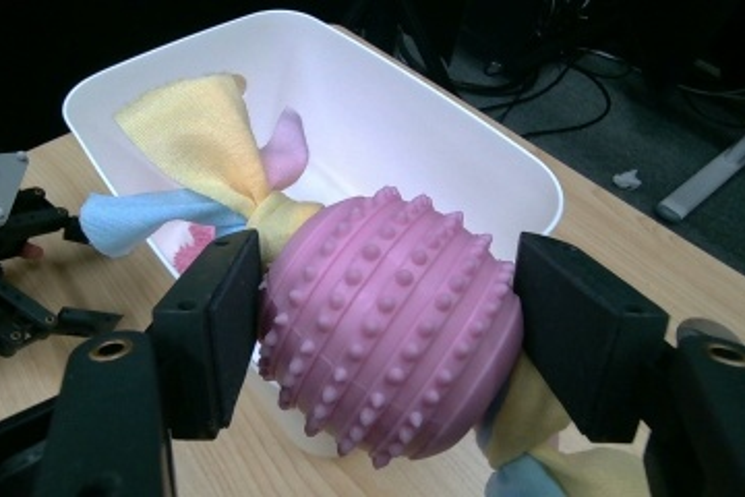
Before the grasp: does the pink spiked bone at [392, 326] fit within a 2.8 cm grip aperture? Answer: Nope.
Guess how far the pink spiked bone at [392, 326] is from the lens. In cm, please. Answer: 8.2
